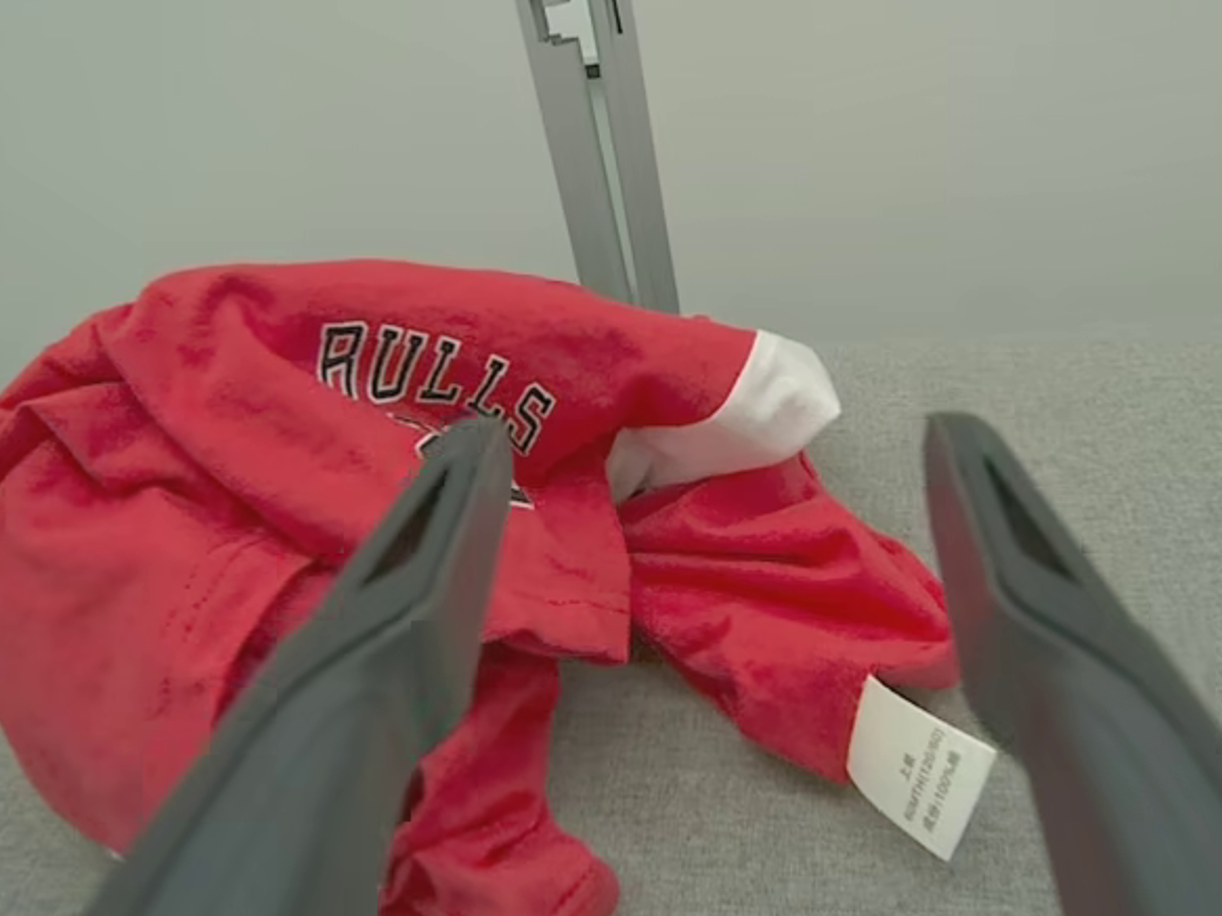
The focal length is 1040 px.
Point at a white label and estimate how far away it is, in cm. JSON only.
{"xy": [917, 759], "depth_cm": 22.1}
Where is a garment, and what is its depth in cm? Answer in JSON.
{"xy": [200, 449], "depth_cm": 22.6}
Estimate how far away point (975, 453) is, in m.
0.100
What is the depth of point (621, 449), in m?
0.280
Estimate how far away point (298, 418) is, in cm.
22.7
